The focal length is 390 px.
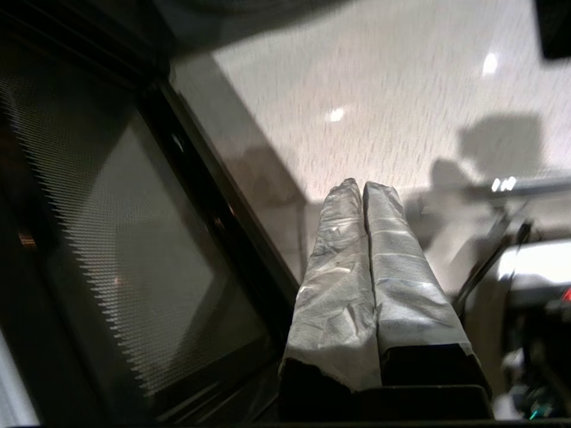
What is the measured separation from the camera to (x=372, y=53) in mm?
387

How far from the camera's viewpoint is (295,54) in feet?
1.369

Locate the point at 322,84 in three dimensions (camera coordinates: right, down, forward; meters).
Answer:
(0.039, -0.135, 0.404)

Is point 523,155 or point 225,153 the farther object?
point 225,153

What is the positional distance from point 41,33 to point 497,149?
390 millimetres

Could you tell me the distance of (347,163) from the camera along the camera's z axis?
38.8 cm

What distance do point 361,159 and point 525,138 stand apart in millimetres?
151

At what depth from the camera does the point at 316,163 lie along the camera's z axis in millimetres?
400

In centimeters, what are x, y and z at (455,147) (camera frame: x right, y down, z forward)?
(16.1, -6.3, 35.1)

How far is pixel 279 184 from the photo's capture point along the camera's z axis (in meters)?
0.414

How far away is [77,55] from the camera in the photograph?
1.148ft

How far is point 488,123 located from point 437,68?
7.4 cm

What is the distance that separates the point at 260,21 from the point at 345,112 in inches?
5.48

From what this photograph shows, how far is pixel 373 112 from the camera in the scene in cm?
38.2

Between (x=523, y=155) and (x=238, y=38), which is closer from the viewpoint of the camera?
(x=523, y=155)

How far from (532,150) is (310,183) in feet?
0.689

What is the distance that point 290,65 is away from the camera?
41.9 centimetres

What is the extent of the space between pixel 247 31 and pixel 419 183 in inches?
9.89

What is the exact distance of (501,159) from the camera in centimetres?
33.5

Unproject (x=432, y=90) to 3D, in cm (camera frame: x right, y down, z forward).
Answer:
(14.3, -12.0, 36.3)
